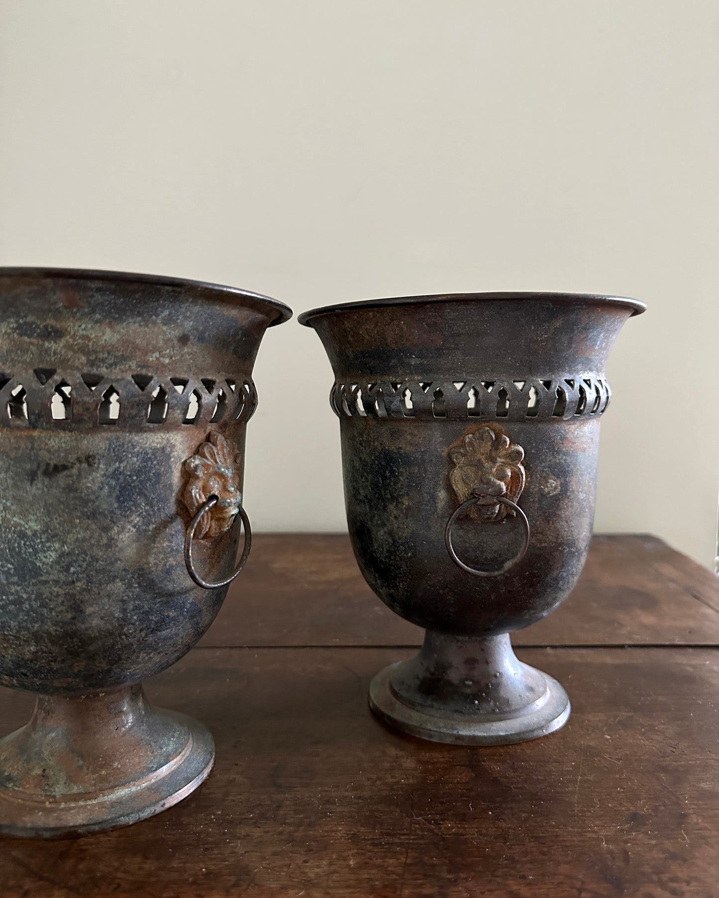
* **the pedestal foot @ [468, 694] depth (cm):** 50.4
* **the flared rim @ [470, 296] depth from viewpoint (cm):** 43.3
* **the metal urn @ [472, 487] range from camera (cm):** 45.1
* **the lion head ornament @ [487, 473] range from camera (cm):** 44.8
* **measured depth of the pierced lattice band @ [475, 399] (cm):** 45.7
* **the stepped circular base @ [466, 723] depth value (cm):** 49.0
